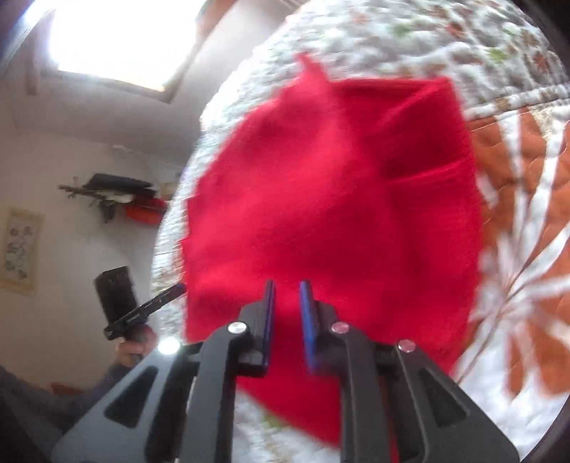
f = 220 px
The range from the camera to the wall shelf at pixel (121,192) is 1.622 metres.
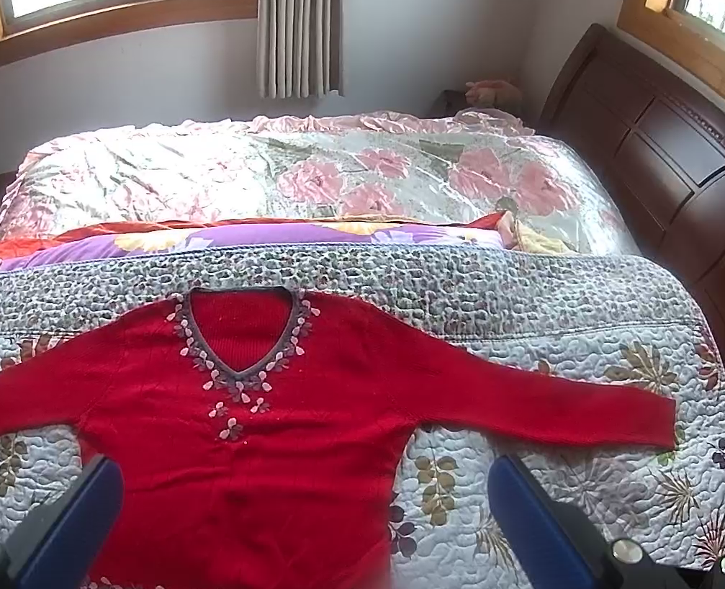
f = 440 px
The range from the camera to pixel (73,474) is 0.455 metres.
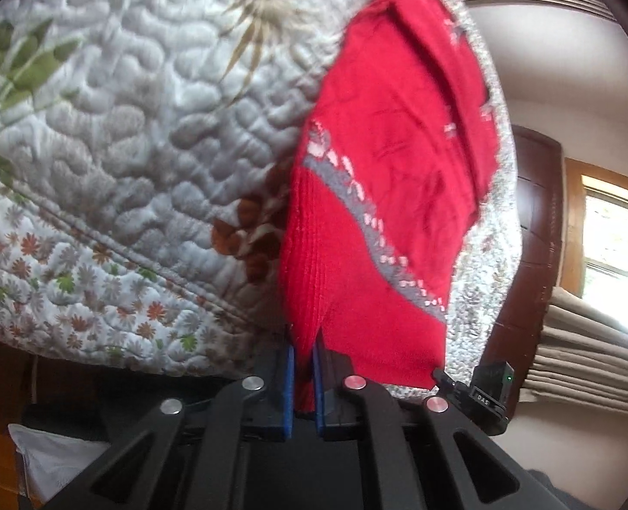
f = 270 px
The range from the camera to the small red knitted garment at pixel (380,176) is 0.235 metres.
